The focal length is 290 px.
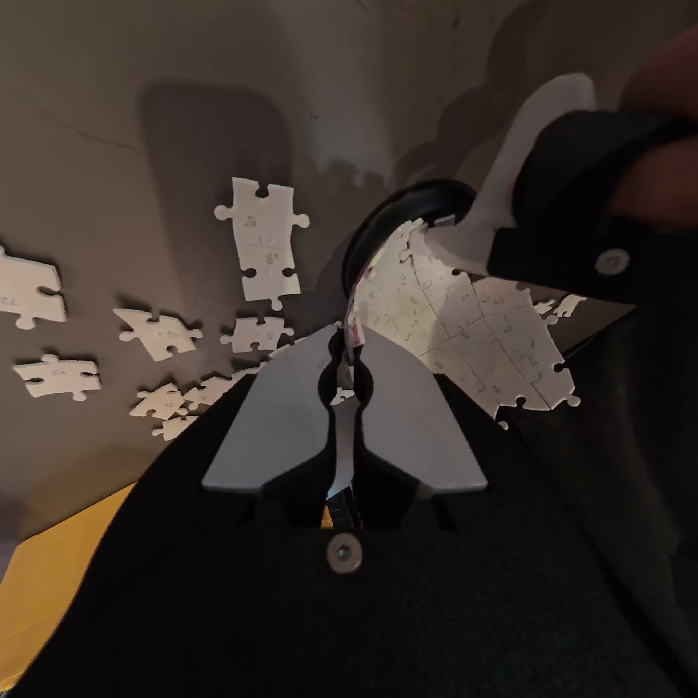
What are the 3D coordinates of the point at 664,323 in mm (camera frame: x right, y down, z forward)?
(344, -28, 320)

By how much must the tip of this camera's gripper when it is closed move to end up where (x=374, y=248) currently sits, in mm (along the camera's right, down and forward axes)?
(14, -40, 1)

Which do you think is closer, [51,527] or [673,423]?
[51,527]

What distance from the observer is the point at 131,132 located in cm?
9.5

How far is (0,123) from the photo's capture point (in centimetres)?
8.4

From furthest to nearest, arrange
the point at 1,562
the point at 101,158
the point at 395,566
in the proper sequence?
the point at 1,562, the point at 101,158, the point at 395,566

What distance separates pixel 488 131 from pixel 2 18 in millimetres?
161

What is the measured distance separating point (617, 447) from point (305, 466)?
1.372 feet

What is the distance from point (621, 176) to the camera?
0.226ft

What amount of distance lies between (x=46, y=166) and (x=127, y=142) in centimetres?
2.6

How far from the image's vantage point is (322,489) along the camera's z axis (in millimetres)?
75

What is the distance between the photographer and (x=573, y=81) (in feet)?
0.277

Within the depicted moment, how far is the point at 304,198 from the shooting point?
0.419ft

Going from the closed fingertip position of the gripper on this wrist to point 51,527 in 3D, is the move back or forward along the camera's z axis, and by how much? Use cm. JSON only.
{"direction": "forward", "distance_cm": 12.7}

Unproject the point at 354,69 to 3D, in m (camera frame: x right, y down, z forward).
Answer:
(0.002, -0.096, 0.101)

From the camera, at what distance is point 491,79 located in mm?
117

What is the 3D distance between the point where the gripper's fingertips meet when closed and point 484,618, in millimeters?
114

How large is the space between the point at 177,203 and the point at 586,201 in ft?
0.437

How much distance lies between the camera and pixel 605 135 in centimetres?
6.9

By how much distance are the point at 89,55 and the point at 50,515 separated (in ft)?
1.141

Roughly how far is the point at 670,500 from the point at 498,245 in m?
0.388

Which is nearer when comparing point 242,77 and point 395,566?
point 395,566

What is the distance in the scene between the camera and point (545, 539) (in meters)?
0.054

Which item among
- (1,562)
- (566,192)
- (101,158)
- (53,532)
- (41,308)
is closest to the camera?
(566,192)

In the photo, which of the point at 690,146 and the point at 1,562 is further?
the point at 1,562

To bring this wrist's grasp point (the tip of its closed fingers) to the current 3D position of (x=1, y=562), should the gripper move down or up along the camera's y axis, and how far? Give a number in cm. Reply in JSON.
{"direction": "down", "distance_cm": 22.6}

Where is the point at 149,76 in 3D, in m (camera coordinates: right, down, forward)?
(-0.059, -0.081, 0.087)
